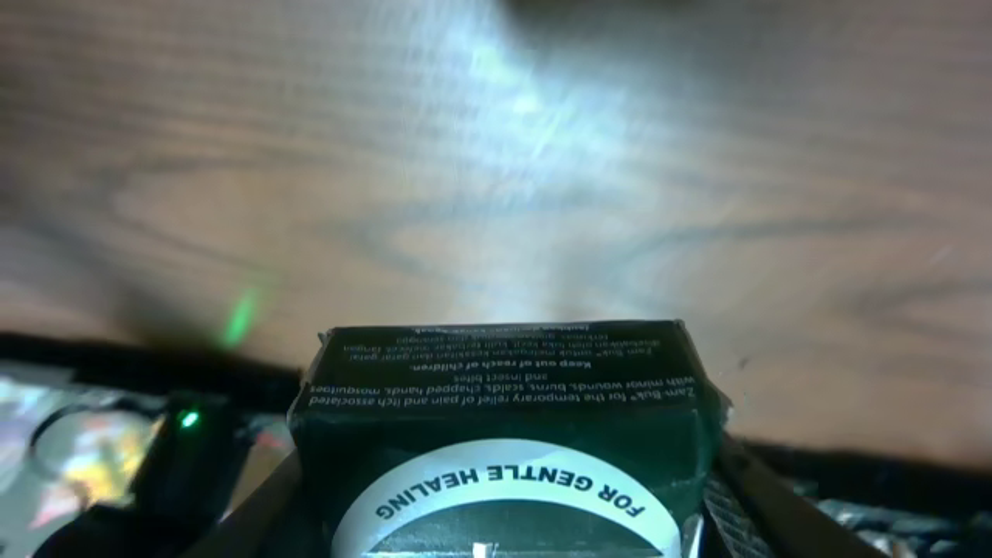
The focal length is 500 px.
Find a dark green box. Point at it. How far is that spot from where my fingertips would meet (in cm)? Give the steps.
Where the fingertips would meet: at (490, 461), depth ≈ 9.5 cm
Dark green box: at (504, 419), depth ≈ 6.3 cm
Ahead = object depth - fingertip depth = 6.3 - 9.5 = -3.2 cm
Right of the fingertips ≈ 0.2 cm
Down from the fingertips ≈ -1.7 cm
Total distance = √(ahead² + right² + down²) = √((-3.2)² + 0.2² + (-1.7)²) = 3.6 cm
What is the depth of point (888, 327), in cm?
18.1
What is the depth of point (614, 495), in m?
0.07
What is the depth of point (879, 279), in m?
0.16
